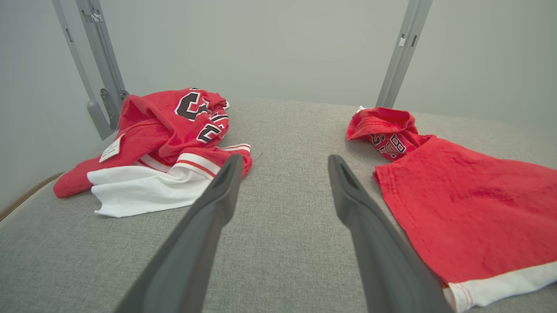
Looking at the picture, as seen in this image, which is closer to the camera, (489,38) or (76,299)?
(76,299)

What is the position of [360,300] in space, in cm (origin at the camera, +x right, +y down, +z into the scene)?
(6.6, 12.0, 16.4)

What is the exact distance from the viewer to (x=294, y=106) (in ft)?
1.46

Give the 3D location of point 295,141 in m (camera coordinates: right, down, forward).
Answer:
(0.027, -0.013, 0.321)

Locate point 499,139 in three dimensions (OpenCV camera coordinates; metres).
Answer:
(0.417, -0.020, 0.377)

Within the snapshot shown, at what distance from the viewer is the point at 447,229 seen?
206 millimetres

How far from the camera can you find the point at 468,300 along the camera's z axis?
155mm

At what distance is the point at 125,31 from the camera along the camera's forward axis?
0.69 m

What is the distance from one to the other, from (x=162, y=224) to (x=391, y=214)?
0.763 feet

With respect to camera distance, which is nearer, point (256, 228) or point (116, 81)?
point (256, 228)

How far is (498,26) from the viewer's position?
0.62 m

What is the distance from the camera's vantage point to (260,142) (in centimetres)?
31.4

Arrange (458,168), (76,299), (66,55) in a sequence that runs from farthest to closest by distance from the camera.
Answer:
(66,55), (458,168), (76,299)

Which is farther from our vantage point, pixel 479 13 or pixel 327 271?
pixel 479 13

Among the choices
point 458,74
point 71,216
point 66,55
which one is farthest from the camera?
point 458,74

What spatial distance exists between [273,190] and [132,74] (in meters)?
0.82

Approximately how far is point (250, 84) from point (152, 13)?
0.38m

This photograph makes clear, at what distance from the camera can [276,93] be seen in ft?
2.59

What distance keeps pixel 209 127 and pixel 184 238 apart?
19.0cm

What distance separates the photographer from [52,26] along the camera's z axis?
0.53 m

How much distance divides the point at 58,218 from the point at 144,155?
101 mm

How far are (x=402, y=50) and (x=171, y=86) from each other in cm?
82.6

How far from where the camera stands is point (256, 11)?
25.52 inches
